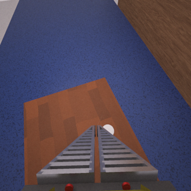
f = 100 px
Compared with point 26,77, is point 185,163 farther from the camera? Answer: No
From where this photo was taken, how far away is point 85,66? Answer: Approximately 428 millimetres
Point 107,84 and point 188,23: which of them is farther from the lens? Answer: Point 188,23
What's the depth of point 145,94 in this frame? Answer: Approximately 355 millimetres
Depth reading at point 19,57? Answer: Approximately 470 millimetres
